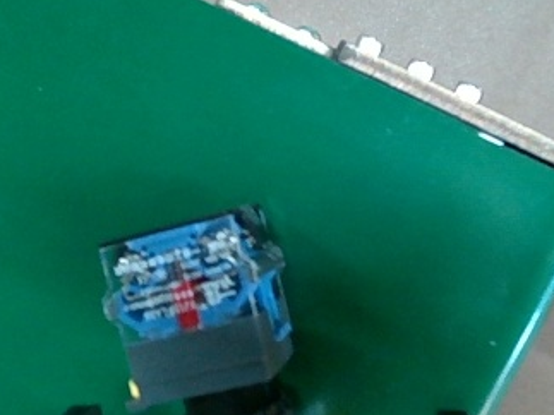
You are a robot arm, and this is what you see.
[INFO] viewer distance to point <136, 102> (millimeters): 173
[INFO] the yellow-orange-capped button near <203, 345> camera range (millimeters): 155
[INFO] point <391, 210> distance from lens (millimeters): 167
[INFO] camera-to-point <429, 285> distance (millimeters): 168
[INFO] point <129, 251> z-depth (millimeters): 163
